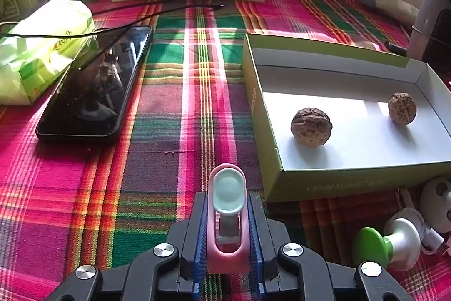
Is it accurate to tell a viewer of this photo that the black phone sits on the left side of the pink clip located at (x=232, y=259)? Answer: Yes
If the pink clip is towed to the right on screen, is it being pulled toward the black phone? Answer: No
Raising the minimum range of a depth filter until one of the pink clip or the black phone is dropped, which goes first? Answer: The pink clip
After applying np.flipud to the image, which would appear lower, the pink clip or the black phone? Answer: The black phone
